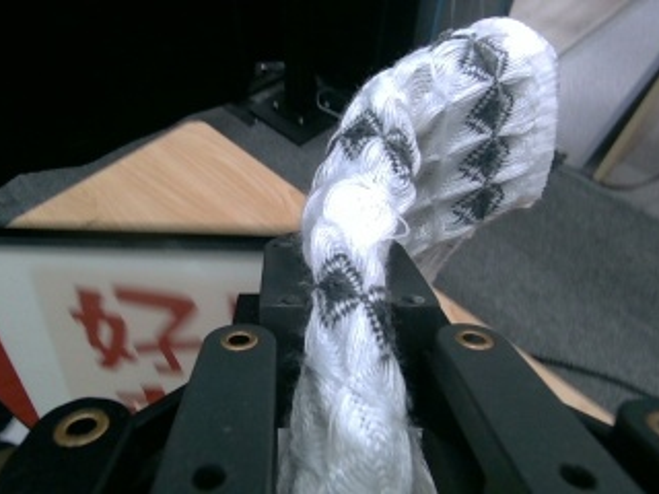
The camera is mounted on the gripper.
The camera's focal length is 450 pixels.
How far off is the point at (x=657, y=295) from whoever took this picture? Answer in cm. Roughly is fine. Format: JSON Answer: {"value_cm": 125}
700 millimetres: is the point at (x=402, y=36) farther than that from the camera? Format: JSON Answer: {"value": true}
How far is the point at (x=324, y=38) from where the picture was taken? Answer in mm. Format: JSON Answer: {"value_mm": 1488}
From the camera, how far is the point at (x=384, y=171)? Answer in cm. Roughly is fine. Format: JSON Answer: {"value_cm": 8}
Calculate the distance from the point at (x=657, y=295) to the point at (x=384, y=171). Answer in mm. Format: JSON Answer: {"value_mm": 1446}
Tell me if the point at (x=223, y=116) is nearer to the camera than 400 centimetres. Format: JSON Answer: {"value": true}
